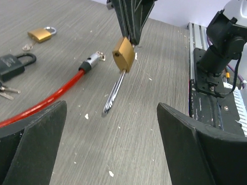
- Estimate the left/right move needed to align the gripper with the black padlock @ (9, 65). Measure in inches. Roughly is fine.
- The lateral move that lines the hand up with the black padlock @ (9, 65) is 8 in left.
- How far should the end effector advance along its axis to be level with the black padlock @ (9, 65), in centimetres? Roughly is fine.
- Depth-wise, along the approach, the black padlock @ (9, 65) lies in front of the fingers by 15 cm.
